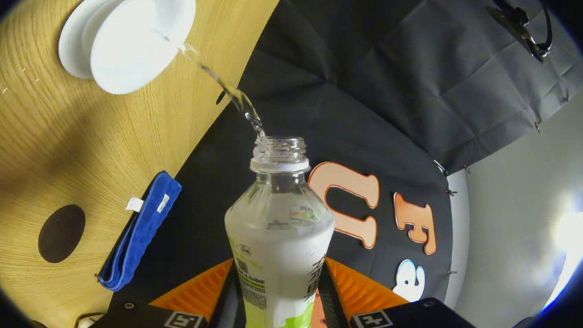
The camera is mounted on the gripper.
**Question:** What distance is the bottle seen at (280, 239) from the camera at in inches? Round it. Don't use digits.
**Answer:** three inches

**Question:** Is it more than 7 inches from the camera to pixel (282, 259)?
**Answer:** nope

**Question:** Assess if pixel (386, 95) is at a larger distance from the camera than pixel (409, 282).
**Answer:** yep

